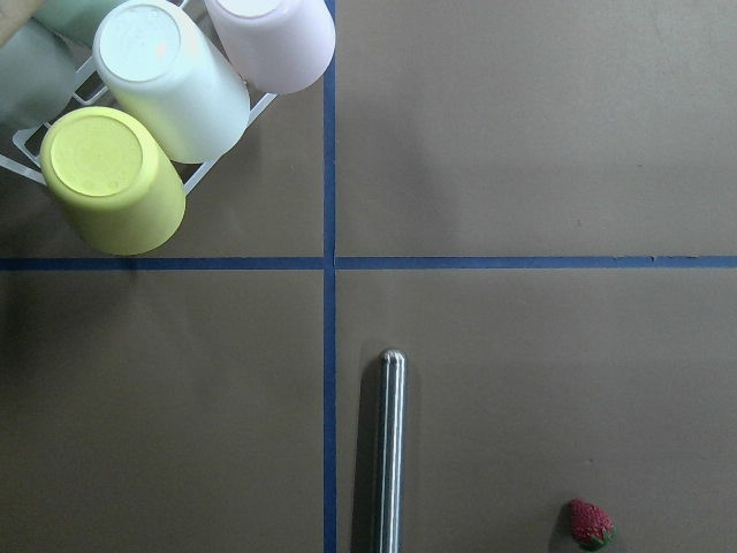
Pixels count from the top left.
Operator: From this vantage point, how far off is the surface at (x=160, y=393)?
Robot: Approximately 41.6 centimeters.
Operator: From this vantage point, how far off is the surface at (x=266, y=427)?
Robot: Approximately 41.6 centimeters.
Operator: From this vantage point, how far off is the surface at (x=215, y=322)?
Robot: Approximately 42.2 centimeters.
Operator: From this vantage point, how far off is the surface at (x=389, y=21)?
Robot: Approximately 44.8 centimeters.
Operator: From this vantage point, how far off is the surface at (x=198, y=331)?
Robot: Approximately 42.1 centimeters.
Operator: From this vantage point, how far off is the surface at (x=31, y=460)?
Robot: Approximately 40.9 centimeters.
